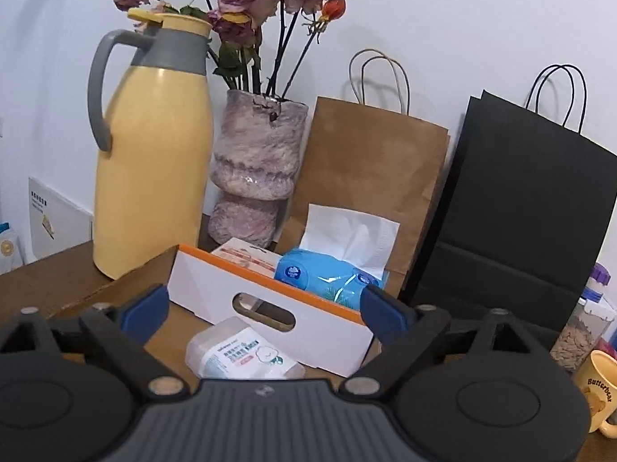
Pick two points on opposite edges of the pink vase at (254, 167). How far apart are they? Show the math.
Real size ≈ 21.6 cm
Edge pixels: (239, 238), (269, 98)
Size in the image = sqrt((269 - 239)^2 + (238 - 98)^2) = 143 px
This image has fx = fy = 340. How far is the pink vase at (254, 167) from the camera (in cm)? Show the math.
Distance from the camera = focal length * real size / size in the image = 340 * 21.6 / 143 = 51.4 cm
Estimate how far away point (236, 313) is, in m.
0.34
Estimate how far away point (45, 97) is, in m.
0.89
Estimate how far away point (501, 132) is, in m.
0.33
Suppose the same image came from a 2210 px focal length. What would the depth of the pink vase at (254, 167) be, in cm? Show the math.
Distance from the camera = focal length * real size / size in the image = 2210 * 21.6 / 143 = 333.8 cm
